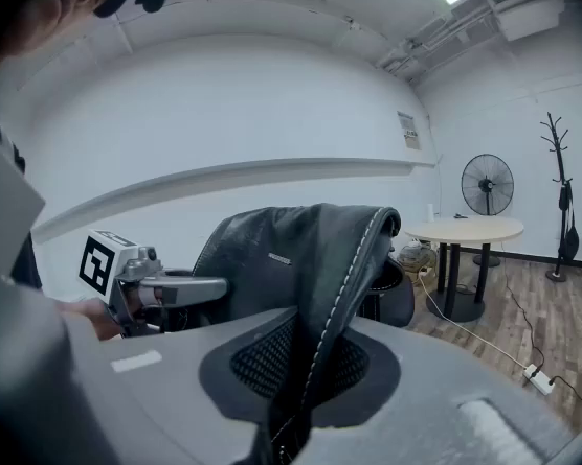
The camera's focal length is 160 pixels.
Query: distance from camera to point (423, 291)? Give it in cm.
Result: Maybe 128.4 centimetres.
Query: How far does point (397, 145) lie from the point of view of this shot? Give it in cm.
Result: About 151.4 centimetres from the camera.
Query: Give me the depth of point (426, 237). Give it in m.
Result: Depth: 0.809 metres.
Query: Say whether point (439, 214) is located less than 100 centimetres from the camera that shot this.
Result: no
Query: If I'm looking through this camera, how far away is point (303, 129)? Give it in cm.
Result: Looks like 119.8 centimetres.
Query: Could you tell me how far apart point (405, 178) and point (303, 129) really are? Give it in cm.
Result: Close to 156.7 centimetres.
